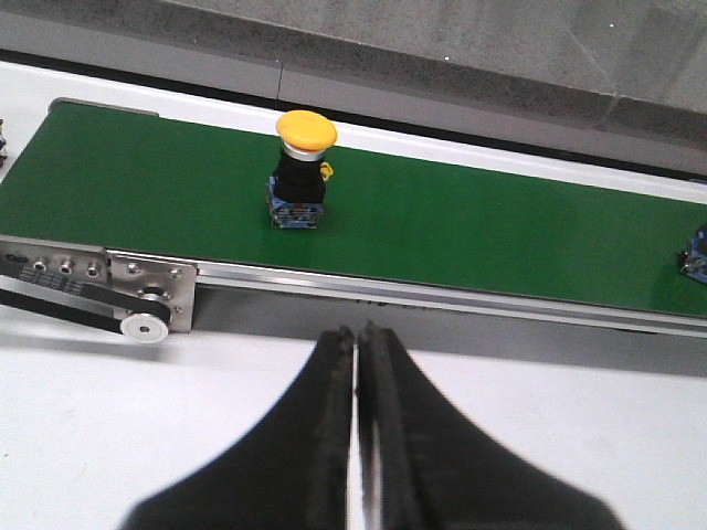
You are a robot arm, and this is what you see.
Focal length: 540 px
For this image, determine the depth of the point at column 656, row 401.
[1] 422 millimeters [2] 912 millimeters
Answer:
1
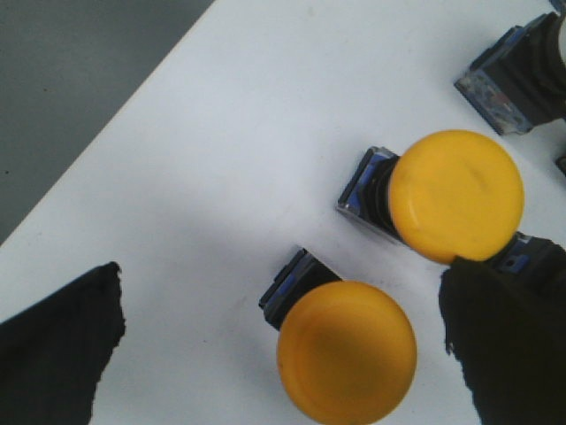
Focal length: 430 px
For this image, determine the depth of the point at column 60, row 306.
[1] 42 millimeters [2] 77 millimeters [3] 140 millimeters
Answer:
2
